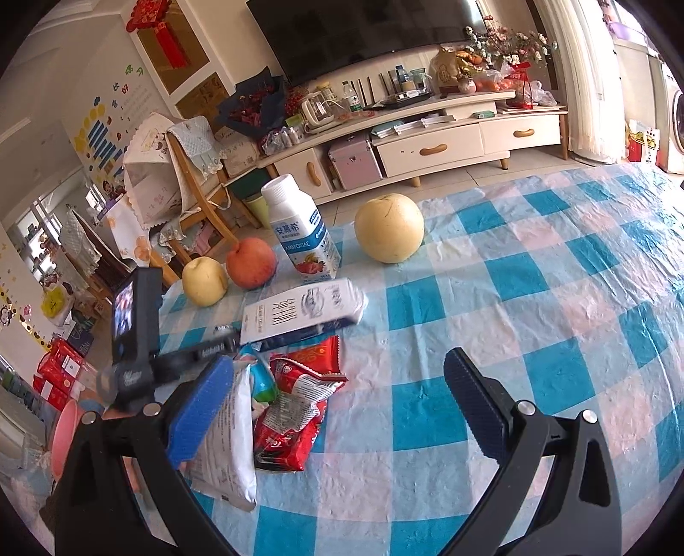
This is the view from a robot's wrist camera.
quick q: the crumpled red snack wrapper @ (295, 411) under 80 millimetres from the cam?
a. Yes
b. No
b. No
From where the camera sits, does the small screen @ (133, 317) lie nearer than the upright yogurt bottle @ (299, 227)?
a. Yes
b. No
a. Yes
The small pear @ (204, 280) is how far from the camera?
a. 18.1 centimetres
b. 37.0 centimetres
b. 37.0 centimetres
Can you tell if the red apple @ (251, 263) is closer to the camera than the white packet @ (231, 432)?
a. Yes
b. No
b. No
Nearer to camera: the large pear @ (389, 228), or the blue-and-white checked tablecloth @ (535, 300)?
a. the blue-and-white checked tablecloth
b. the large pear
a. the blue-and-white checked tablecloth
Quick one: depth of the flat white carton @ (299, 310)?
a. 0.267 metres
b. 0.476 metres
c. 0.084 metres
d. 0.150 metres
a. 0.267 metres
